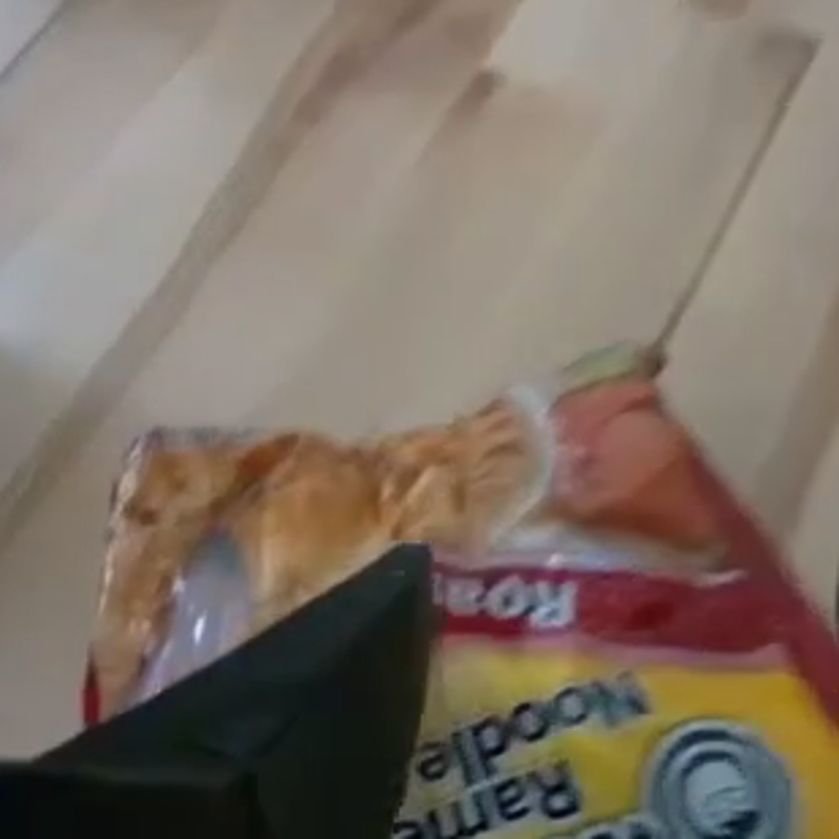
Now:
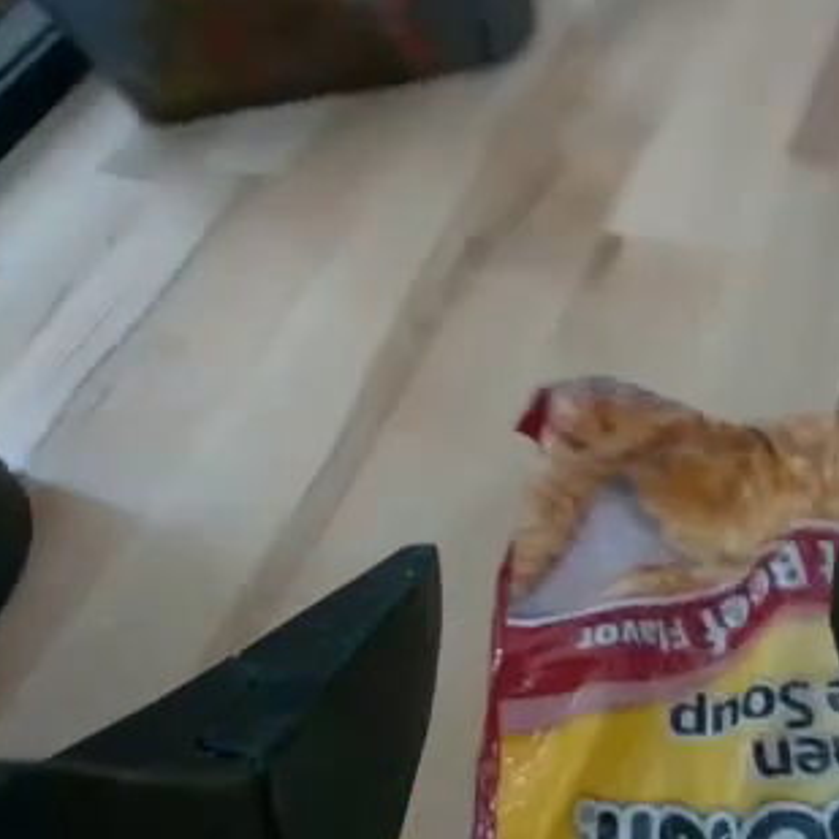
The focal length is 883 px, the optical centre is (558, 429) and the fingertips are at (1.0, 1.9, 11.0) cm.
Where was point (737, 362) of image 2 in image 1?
[597, 223]
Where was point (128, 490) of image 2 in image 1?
out of view
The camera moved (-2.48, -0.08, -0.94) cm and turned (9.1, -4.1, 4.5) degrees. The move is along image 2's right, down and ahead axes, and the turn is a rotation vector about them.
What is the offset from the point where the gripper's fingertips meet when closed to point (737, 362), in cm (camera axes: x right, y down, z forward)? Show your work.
In image 1: (597, 223)
Lens distortion: small
With the camera's turn undone = (597, 223) rotated by (-9.1, 4.1, -4.5) degrees = (648, 361)
Shift in x = 648 − 737 = -89 px
Pixels from centre = 648 − 558 = 90 px
Depth = (focal length × move right − pixels from centre × move ahead) ÷ shift = (883 × (-2.48) − 90 × (-0.94)) ÷ (-89) = (-2189.84 − (-84.6)) ÷ (-89) = -2105.24 ÷ (-89) = 23.7 cm
Right of the camera = (x − centre x) × depth ÷ focal length = (737 − 558) × 23.7 ÷ 883 = 4.8 cm
Down from the camera = (y − centre y) × depth ÷ focal length = (362 − 429) × 23.7 ÷ 883 = -1.8 cm
From the fingertips = (right, down, depth) − fingertips = (4.8, -1.8, 23.7) − (1.0, 1.9, 11.0) = (3.8, -3.7, 12.7) cm
Between the fingers? no
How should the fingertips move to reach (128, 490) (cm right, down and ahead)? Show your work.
In image 1: out of view, so can't triangulate
Depth ≈ 26.0 cm
Right of the camera = (x − centre x) × depth ÷ focal length = (128 − 558) × 26.0 ÷ 883 = -12.7 cm
Down from the camera = (y − centre y) × depth ÷ focal length = (490 − 429) × 26.0 ÷ 883 = 1.8 cm
From the fingertips = (right, down, depth) − fingertips = (-12.7, 1.8, 26.0) − (1.0, 1.9, 11.0) = (-13.7, -0.1, 15.0) cm
Between the fingers? no
